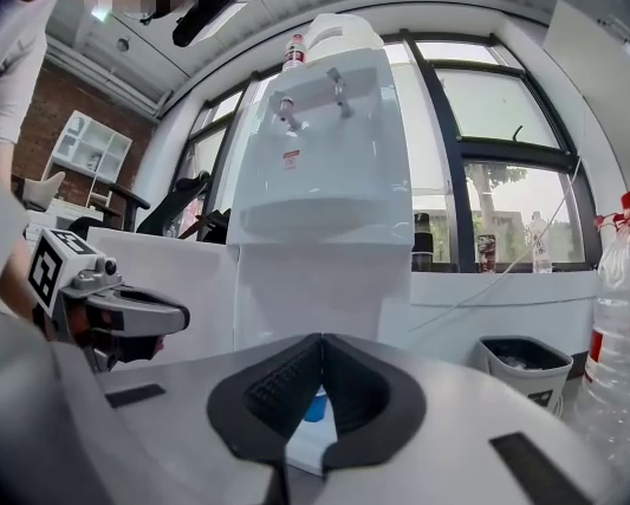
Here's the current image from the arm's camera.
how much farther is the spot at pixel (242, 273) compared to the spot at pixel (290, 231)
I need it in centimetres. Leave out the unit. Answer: 8
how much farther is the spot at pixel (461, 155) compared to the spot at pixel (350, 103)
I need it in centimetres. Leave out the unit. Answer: 38
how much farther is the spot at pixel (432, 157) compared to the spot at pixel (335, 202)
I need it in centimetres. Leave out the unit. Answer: 55
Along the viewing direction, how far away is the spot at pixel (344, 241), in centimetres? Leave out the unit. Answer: 21
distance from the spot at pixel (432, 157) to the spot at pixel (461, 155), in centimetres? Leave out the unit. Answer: 15
